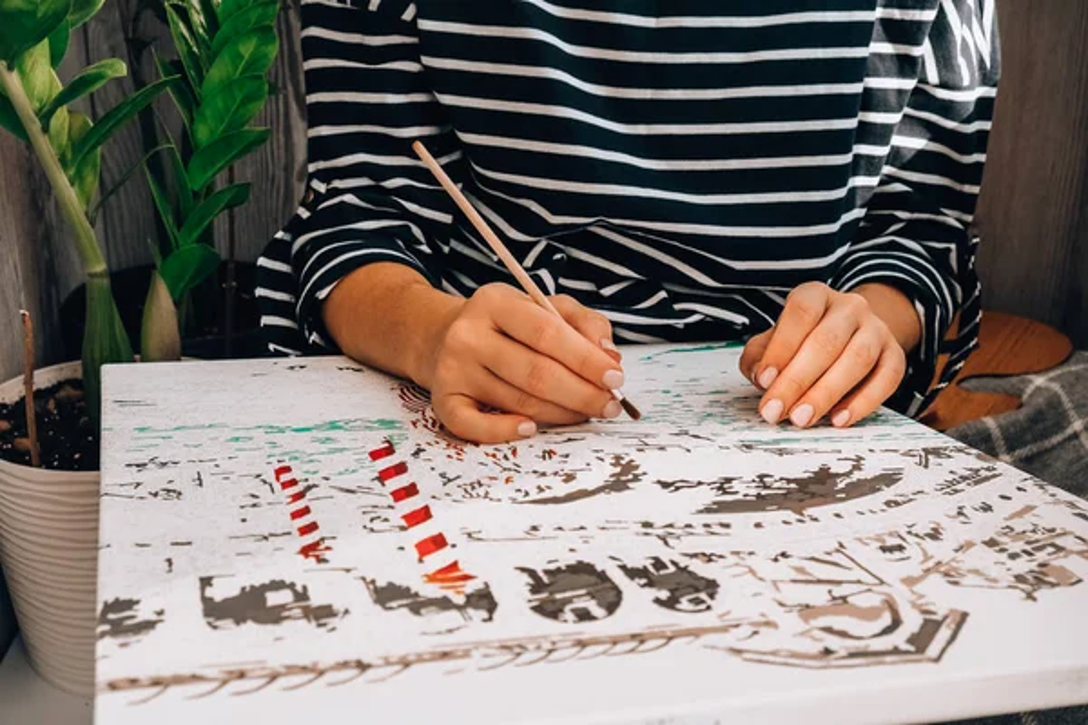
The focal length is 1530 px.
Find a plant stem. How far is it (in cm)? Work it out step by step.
Pixel: (29, 388)
Edge pixels: (26, 310), (35, 466)
Size in the image = √((35 − 26)² + (466 − 310)²) = 156 px
Real size ≈ 8.9 cm
Depth = focal length × real size / size in the image = 1530 × 8.9 / 156 = 87.3 cm
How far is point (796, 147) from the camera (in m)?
0.846
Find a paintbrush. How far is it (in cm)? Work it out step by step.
Pixel: (503, 254)
Edge pixels: (416, 142), (637, 417)
Size in the image = √((637 − 416)² + (417 − 142)²) = 353 px
Real size ≈ 16.1 cm
Depth = focal length × real size / size in the image = 1530 × 16.1 / 353 = 69.8 cm
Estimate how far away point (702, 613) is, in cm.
52.8
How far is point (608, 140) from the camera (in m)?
0.844
